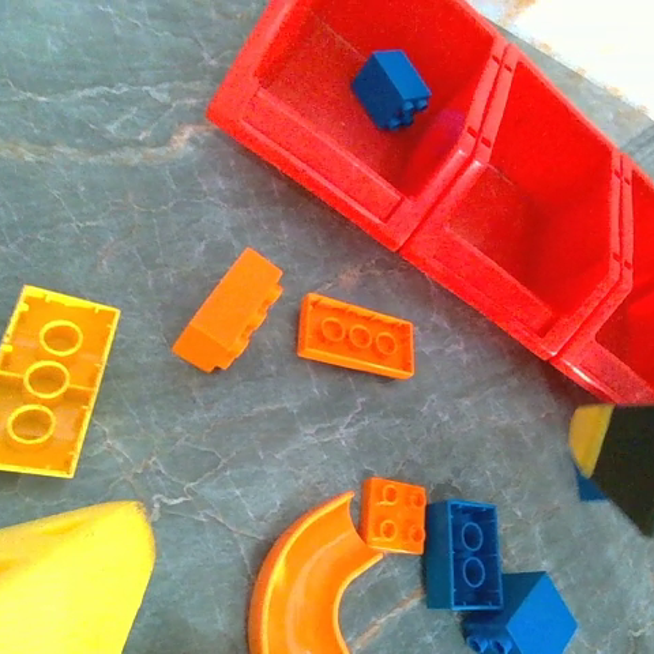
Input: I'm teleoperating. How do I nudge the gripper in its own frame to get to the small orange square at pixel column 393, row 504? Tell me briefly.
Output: Shift 0.8 cm left, 11.2 cm down and 12.0 cm forward.
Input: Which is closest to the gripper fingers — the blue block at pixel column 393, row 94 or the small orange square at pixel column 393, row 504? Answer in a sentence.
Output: Relative to the fingertips, the closer of the blue block at pixel column 393, row 94 and the small orange square at pixel column 393, row 504 is the small orange square.
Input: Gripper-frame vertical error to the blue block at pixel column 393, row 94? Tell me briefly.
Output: You'd move 5.7 cm up.
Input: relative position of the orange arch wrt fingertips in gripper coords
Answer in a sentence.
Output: Seen from the gripper's frame, the fingertips reach the orange arch by moving 4.0 cm left, 11.0 cm down and 8.5 cm forward.
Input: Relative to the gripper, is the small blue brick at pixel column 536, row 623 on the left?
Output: no
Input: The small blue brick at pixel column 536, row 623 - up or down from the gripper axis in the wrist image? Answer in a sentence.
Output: In the camera picture, the vertical way to aim at the small blue brick at pixel column 536, row 623 is down.
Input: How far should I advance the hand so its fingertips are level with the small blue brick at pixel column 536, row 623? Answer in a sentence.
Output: Measured along the approach axis, the fingertips are short of the small blue brick at pixel column 536, row 623 by 9.6 cm.
